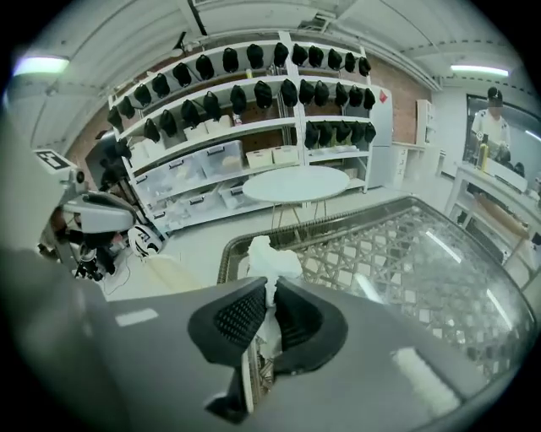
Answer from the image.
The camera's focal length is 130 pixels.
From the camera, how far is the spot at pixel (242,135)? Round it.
1.6 m
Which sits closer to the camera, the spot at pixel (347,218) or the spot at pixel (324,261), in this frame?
the spot at pixel (324,261)
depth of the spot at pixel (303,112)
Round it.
1.0 m
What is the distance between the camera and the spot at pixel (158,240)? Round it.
1.3 m
